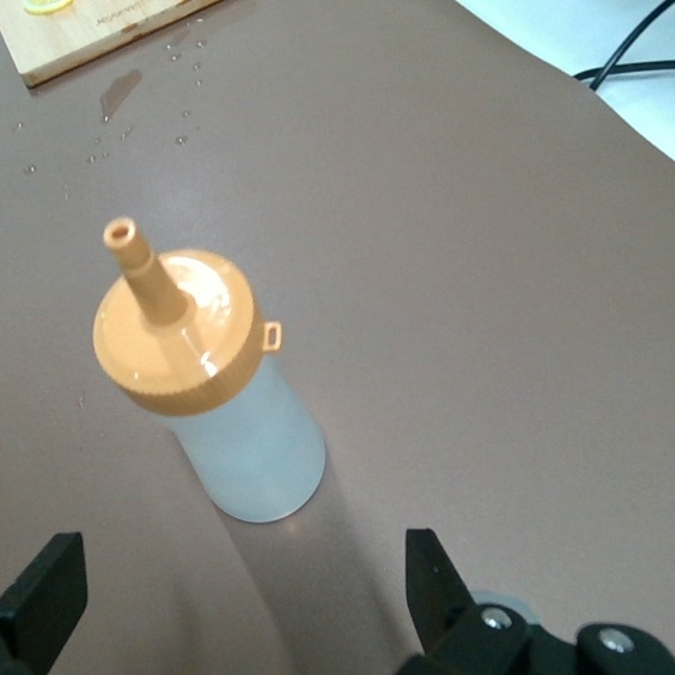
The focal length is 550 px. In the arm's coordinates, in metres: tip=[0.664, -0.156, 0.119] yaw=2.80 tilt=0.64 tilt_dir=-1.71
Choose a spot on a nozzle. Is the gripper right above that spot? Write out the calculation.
Nozzle: at (162, 301)
Where the gripper would land: (299, 579)
Gap right in the image ≈ -0.017 m
Gap up in the image ≈ 0.059 m
Image right, in the arm's axes = (cos(yaw), sin(yaw)) = (cos(2.80), sin(2.80)) = (-0.942, 0.335)
Image up, in the arm's axes = (-sin(yaw), cos(yaw)) = (-0.335, -0.942)
Move = gap right * image right + gap up * image up = -0.017 * (-0.942, 0.335) + 0.059 * (-0.335, -0.942) = (-0.004, -0.061) m
New position = tip + move = (0.664, -0.156) + (-0.004, -0.061) = (0.660, -0.217) m
Length of the move = sqrt((-0.004)^2 + (-0.061)^2) = 0.061 m
Lined up (within 0.02 m)? 0.061 >= 0.02, so no
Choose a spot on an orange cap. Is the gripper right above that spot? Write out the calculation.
Orange cap: at (182, 333)
Where the gripper would land: (299, 579)
Gap right in the image ≈ -0.014 m
Gap up in the image ≈ 0.054 m
Image right, in the arm's axes = (cos(yaw), sin(yaw)) = (cos(2.80), sin(2.80)) = (-0.942, 0.335)
Image up, in the arm's axes = (-sin(yaw), cos(yaw)) = (-0.335, -0.942)
Move = gap right * image right + gap up * image up = -0.014 * (-0.942, 0.335) + 0.054 * (-0.335, -0.942) = (-0.005, -0.056) m
New position = tip + move = (0.664, -0.156) + (-0.005, -0.056) = (0.659, -0.212) m
Length of the move = sqrt((-0.005)^2 + (-0.056)^2) = 0.056 m
Lined up (within 0.02 m)? 0.056 >= 0.02, so no
